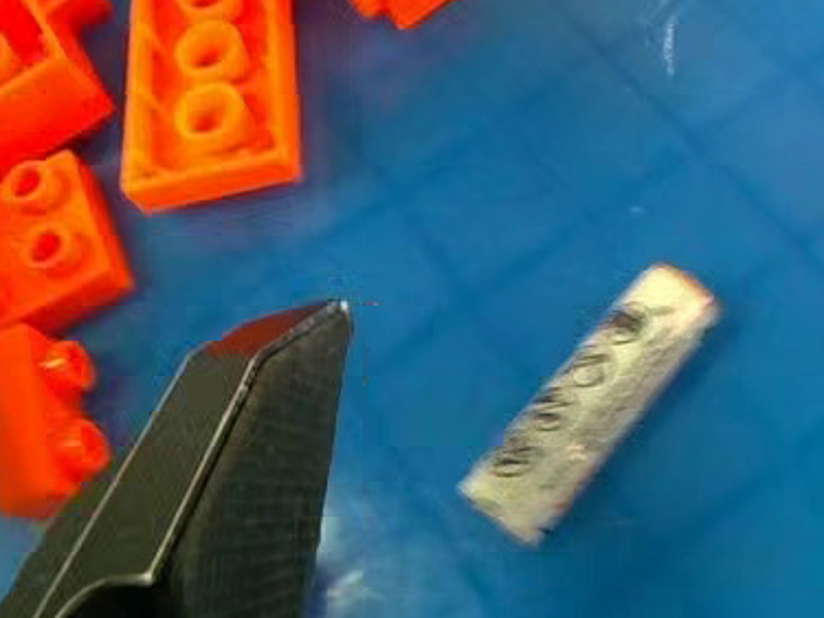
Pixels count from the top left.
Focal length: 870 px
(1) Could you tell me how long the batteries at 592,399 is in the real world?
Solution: 5.1 centimetres, roughly.
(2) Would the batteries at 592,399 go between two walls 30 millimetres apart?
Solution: Yes.
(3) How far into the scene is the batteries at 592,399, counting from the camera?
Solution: Maybe 13.8 centimetres.
